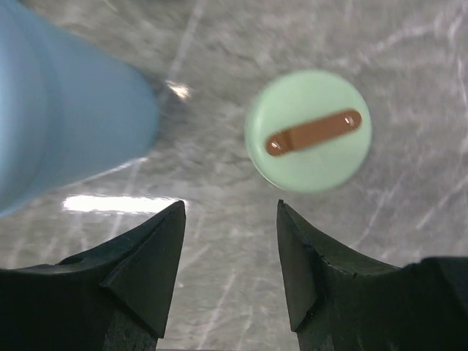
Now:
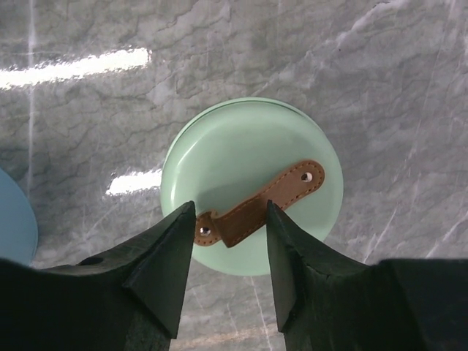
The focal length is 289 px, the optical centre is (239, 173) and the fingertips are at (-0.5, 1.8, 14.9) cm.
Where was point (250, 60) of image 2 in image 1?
[322, 48]
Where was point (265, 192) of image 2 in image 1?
[323, 122]
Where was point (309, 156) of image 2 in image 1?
[354, 107]
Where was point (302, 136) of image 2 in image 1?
[351, 95]
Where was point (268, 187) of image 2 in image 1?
[325, 119]
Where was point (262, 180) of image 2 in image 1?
[321, 116]
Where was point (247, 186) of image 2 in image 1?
[310, 118]
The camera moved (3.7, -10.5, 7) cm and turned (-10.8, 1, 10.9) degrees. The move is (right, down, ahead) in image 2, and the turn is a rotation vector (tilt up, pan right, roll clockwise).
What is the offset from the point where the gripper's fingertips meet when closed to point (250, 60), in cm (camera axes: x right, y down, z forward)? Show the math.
Same point in image 1: (322, 48)
Lens distortion: small
Without the rotation = (322, 48) rotated by (10.8, -1, -10.9) degrees = (292, -38)
Shift in y = -38 − 60 = -98 px
Pixels from centre = -38 − 173 = -211 px
Depth = (focal length × move down − pixels from centre × move ahead) / shift = (289 × (-10.5) − (-211) × 7) / (-98) = (-3034.5 − (-1477)) / (-98) = -1557.5 / (-98) = 15.9 cm
Right of the camera = (x − centre x) × depth / focal length = (250 − 239) × 15.9 / 289 = 0.6 cm
Down from the camera = (y − centre y) × depth / focal length = (60 − 173) × 15.9 / 289 = -6.2 cm
Offset = (right, down, depth) − fingertips = (0.6, -6.2, 15.9) − (-0.5, 1.8, 14.9) = (1.1, -8.0, 1.0) cm
Is that point where the fingertips would close? no
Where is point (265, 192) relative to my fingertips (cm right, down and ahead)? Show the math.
Same point in image 1: (323, 122)
Lens distortion: small
Without the rotation = (323, 122) rotated by (10.8, -1, -10.9) degrees = (305, 48)
Shift in y = 48 − 192 = -144 px
Pixels from centre = 48 − 173 = -125 px
Depth = (focal length × move down − pixels from centre × move ahead) / shift = (289 × (-10.5) − (-125) × 7) / (-144) = (-3034.5 − (-875)) / (-144) = -2159.5 / (-144) = 15.0 cm
Right of the camera = (x − centre x) × depth / focal length = (265 − 239) × 15.0 / 289 = 1.3 cm
Down from the camera = (y − centre y) × depth / focal length = (192 − 173) × 15.0 / 289 = 1.0 cm
Offset = (right, down, depth) − fingertips = (1.3, 1.0, 15.0) − (-0.5, 1.8, 14.9) = (1.8, -0.8, 0.1) cm
Is that point where the fingertips would close? maybe
